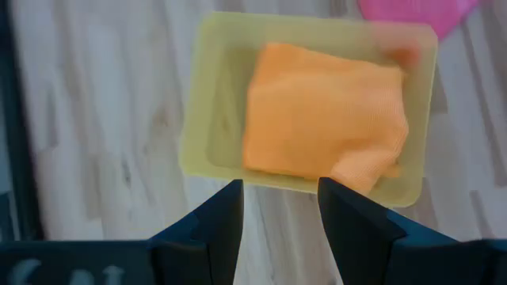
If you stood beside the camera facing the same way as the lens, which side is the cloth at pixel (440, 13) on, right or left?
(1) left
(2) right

(2)

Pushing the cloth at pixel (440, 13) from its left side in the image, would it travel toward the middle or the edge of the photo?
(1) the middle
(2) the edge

(2)

